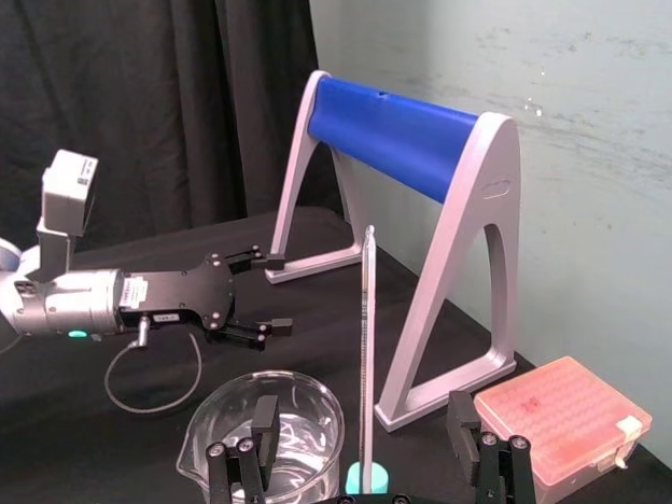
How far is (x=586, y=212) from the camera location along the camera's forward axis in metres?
0.642

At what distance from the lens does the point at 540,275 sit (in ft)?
2.462

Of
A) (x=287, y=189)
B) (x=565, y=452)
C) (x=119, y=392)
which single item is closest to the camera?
(x=565, y=452)

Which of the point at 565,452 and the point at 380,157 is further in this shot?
the point at 380,157

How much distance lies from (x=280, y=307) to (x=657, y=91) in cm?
54.8

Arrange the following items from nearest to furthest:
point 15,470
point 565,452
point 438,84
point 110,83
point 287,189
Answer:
1. point 565,452
2. point 15,470
3. point 287,189
4. point 438,84
5. point 110,83

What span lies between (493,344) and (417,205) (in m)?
0.634

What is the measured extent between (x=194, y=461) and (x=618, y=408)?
33.0 centimetres

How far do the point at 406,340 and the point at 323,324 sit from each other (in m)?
0.185

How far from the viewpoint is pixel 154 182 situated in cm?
115.4

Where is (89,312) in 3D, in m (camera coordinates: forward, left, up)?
(0.351, 0.205, -0.051)

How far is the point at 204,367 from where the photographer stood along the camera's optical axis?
1.514ft

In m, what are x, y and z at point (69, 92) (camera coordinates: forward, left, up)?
(1.063, 0.667, 0.400)

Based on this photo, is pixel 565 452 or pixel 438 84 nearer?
pixel 565 452

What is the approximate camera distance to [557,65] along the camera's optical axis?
63.1 cm

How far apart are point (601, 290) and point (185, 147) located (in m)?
0.968

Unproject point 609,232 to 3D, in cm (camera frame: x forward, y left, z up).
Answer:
(61.7, -40.2, 2.9)

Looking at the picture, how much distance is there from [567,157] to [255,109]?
1.995ft

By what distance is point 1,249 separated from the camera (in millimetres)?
368

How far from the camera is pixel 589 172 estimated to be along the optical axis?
622 millimetres

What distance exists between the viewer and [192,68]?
0.956 metres

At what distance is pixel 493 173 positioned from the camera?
0.303 metres

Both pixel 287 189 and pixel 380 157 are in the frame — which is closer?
pixel 380 157
